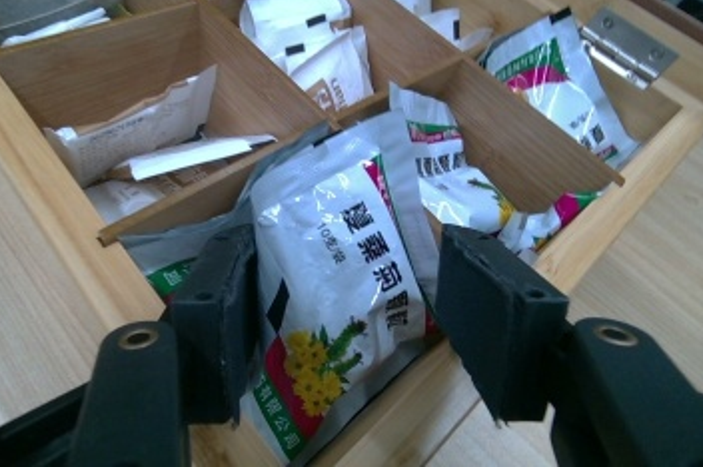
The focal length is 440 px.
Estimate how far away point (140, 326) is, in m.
0.066
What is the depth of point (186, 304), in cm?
6.5
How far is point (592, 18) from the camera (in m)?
0.195
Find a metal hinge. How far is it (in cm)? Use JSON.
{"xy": [628, 42], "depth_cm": 18.9}
